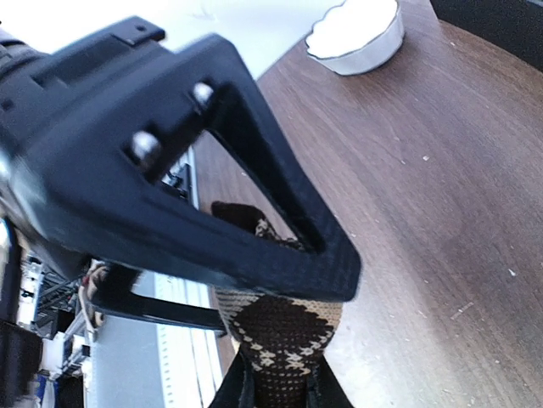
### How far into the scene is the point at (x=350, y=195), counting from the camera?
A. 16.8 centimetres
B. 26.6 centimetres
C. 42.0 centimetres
B

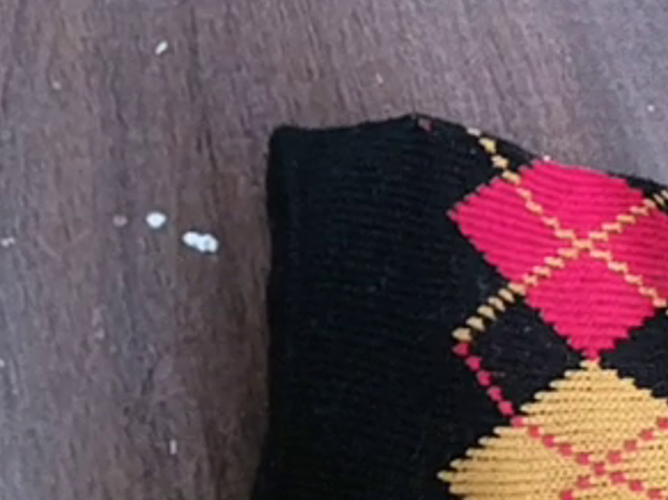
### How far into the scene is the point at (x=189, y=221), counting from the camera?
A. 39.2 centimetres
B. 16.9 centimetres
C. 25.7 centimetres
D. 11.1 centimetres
D

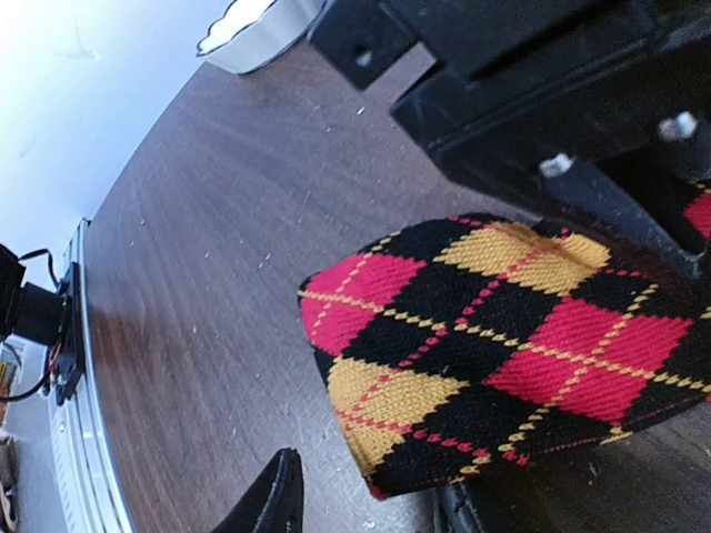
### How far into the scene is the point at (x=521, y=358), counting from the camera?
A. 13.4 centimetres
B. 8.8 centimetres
B

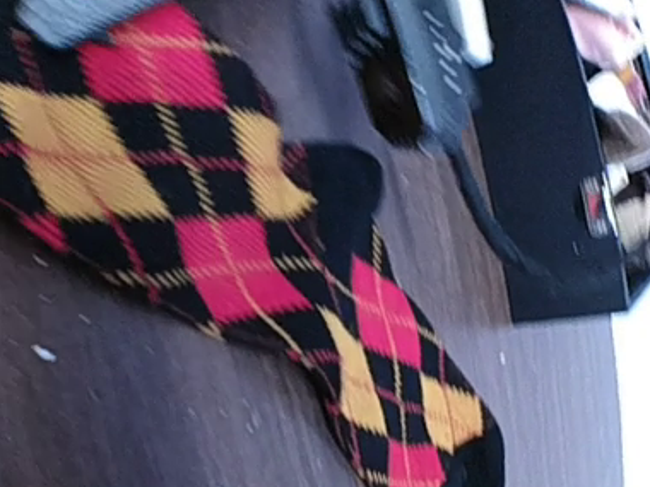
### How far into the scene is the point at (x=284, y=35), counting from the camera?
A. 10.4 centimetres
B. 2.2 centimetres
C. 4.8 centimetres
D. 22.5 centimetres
D

